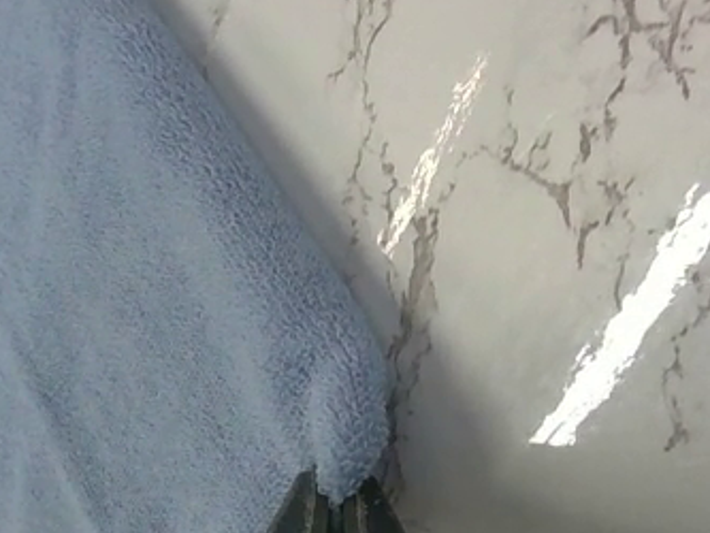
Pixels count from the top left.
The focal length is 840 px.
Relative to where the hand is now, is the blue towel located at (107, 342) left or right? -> Going by the photo, left.
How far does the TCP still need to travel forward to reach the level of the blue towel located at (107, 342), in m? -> 0.063 m more.
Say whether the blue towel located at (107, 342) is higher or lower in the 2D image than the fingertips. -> The blue towel located at (107, 342) is higher in the 2D image.
